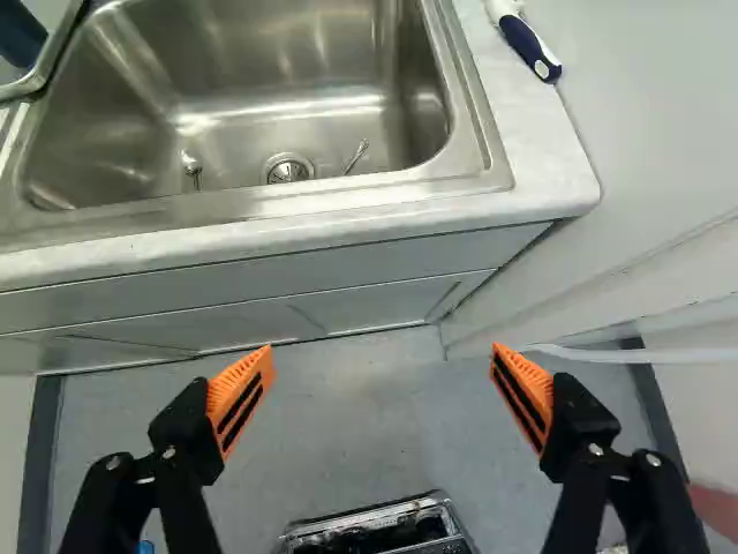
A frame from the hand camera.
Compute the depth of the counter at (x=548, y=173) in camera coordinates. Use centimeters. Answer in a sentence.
Measured from the camera, the counter at (x=548, y=173) is 30.6 cm away.
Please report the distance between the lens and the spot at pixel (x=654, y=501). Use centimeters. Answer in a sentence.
The spot at pixel (x=654, y=501) appears at a camera distance of 8.4 cm.
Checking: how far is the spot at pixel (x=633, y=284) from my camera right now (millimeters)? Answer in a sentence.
The spot at pixel (x=633, y=284) lies at roughly 279 mm from the camera.
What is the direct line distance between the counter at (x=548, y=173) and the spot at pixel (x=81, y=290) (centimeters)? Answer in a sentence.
Taking depth into account, the counter at (x=548, y=173) and the spot at pixel (x=81, y=290) are 56.9 cm apart.
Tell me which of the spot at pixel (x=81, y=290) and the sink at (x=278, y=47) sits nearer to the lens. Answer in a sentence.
Between the sink at (x=278, y=47) and the spot at pixel (x=81, y=290), the nearer to the camera turns out to be the spot at pixel (x=81, y=290).
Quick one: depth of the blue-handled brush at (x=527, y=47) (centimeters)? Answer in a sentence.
The blue-handled brush at (x=527, y=47) appears at a camera distance of 34.2 cm.
